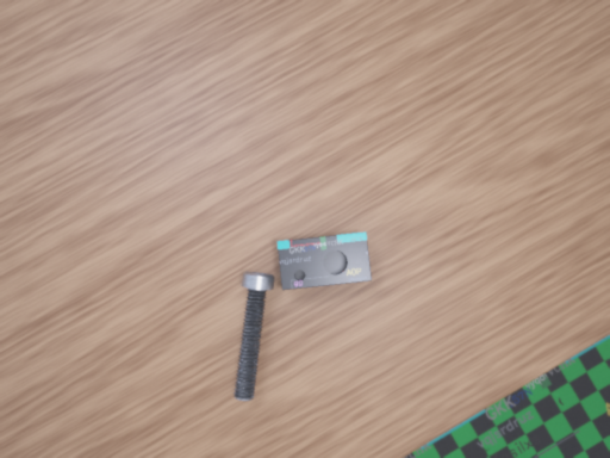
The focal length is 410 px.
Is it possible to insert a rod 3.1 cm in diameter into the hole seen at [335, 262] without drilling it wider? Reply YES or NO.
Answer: NO
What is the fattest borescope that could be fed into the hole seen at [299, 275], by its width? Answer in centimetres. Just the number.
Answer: 0.8
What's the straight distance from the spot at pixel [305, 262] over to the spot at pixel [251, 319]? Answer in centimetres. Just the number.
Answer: 5.9
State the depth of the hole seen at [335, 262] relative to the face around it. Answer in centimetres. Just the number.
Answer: 1.2
